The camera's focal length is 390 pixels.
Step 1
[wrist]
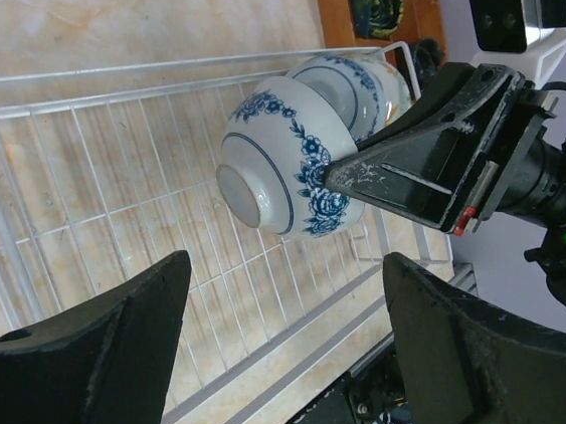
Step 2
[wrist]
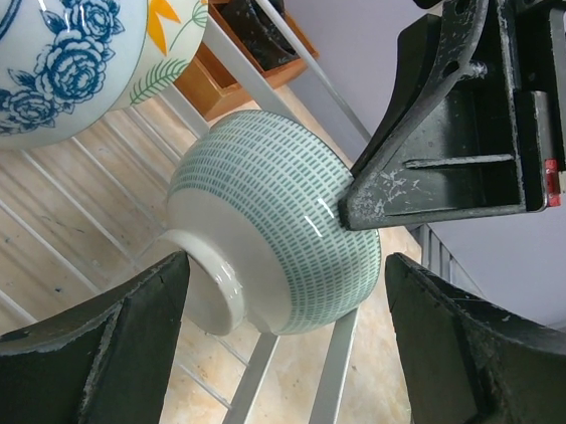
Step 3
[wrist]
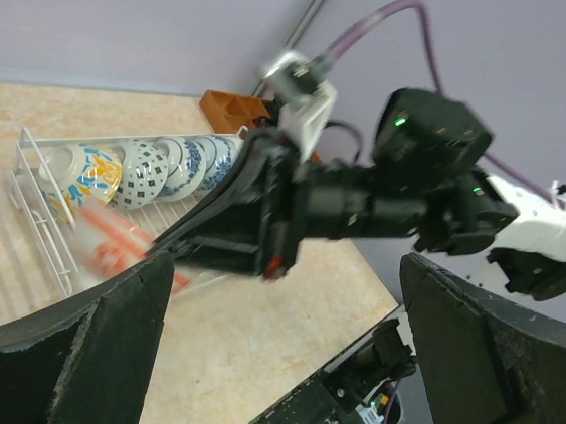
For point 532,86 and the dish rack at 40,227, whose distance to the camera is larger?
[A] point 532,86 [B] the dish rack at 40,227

[A] point 532,86

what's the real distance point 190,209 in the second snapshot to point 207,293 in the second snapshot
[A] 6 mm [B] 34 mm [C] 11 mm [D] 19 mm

[B] 34 mm

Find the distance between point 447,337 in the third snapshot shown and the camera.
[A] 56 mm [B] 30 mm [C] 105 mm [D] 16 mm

[C] 105 mm

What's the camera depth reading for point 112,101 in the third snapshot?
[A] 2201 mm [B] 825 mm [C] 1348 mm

[B] 825 mm

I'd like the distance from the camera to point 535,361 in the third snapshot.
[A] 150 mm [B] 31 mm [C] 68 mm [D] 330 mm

[C] 68 mm

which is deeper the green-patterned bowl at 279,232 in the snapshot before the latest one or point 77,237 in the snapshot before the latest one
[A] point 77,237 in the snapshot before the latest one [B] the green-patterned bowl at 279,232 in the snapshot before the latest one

[A] point 77,237 in the snapshot before the latest one

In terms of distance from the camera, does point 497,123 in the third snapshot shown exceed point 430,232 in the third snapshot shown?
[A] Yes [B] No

[A] Yes

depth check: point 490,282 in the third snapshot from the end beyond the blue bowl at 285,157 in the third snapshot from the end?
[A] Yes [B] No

[A] Yes

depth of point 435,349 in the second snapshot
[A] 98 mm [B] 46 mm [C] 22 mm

[A] 98 mm

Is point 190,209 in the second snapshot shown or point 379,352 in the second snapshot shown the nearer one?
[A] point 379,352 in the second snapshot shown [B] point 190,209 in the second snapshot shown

[B] point 190,209 in the second snapshot shown

